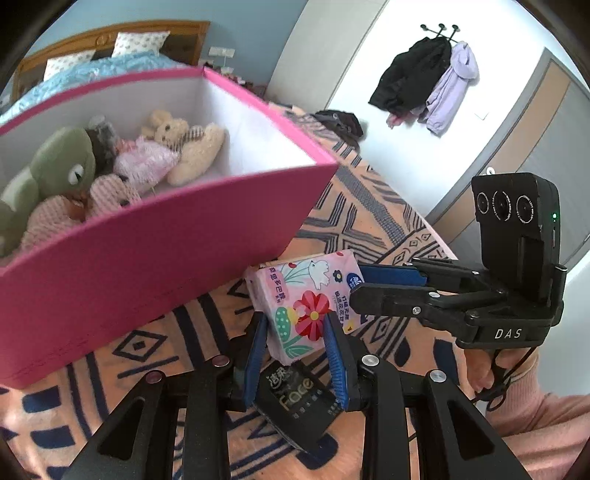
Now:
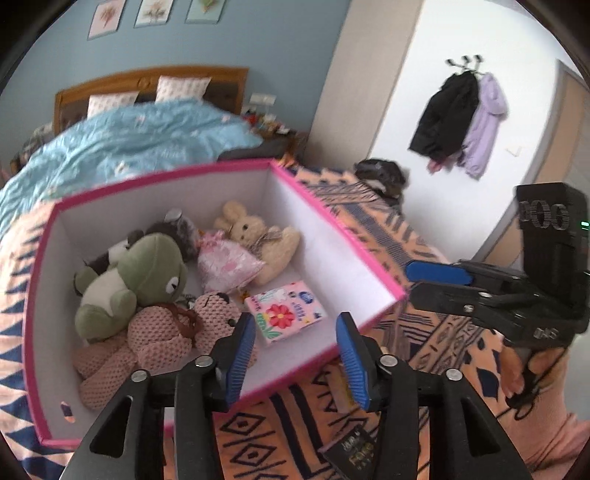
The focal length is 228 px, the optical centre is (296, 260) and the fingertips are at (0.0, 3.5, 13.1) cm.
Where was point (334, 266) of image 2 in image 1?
[257, 152]
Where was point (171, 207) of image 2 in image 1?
[95, 114]
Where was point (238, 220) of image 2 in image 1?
[162, 123]
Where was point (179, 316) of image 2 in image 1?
[74, 202]
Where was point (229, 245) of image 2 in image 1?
[147, 144]
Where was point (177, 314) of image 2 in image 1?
[72, 200]
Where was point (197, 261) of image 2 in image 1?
[114, 163]
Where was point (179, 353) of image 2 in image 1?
[60, 231]
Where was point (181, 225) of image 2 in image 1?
[102, 129]
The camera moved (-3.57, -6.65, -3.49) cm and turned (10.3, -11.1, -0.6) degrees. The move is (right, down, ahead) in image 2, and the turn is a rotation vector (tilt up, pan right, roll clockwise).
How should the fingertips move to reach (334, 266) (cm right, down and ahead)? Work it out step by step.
In image 1: (257, 152)
Lens distortion: too large to triangulate
Depth ~ 23.7 cm
Right of the camera = (x - centre x) * depth / focal length = (334 - 296) * 23.7 / 228 = 4.0 cm
Down from the camera = (y - centre y) * depth / focal length = (266 - 260) * 23.7 / 228 = 0.6 cm
Offset = (right, down, depth) - fingertips = (4.0, 0.6, 23.7) - (0.0, 3.5, 13.1) = (4.0, -2.9, 10.6) cm
Would closing now pinch that exact spot? no
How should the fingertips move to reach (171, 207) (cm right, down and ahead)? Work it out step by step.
In image 1: (95, 114)
Lens distortion: too large to triangulate
Depth ~ 24.1 cm
Right of the camera ~ -15.1 cm
Down from the camera ~ -6.5 cm
Offset = (right, down, depth) - fingertips = (-15.1, -6.5, 24.1) - (0.0, 3.5, 13.1) = (-15.1, -10.0, 11.0) cm
Would closing now pinch that exact spot? no
